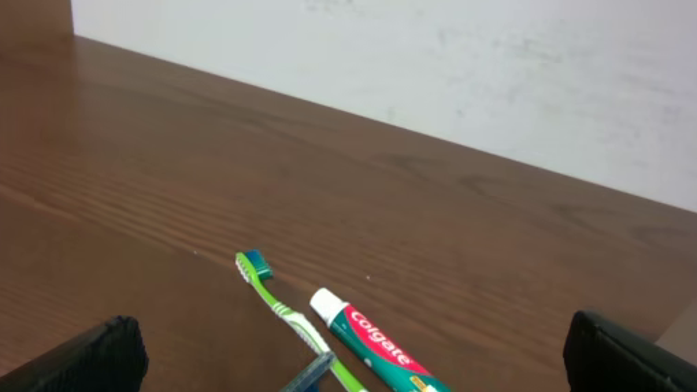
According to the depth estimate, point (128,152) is 43.6 centimeters from the camera.
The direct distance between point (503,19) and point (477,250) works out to 28.8 centimeters.
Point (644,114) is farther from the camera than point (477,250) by 12.1 centimeters.
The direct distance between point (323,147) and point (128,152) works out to 21.0 centimeters.
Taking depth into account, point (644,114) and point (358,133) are 35.5 centimeters apart.
